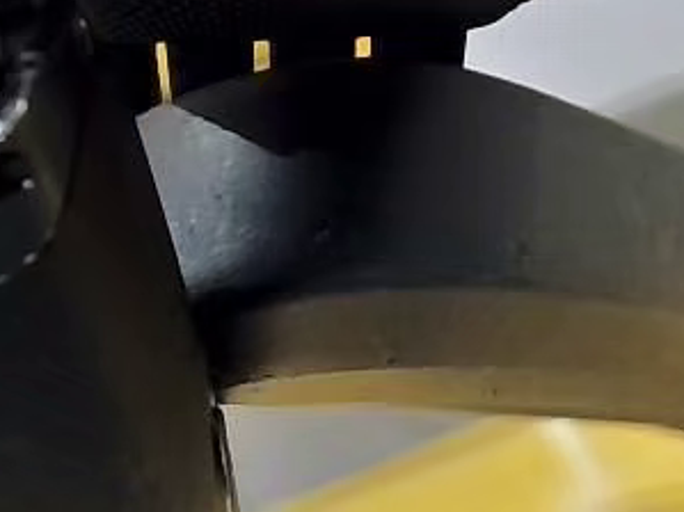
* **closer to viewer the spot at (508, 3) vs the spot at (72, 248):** The spot at (72, 248).
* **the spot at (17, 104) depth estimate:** 0.058 m.
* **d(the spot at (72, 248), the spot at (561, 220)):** 0.069 m.
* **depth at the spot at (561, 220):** 0.103 m.
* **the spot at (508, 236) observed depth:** 0.097 m.
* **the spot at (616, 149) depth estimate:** 0.113 m.
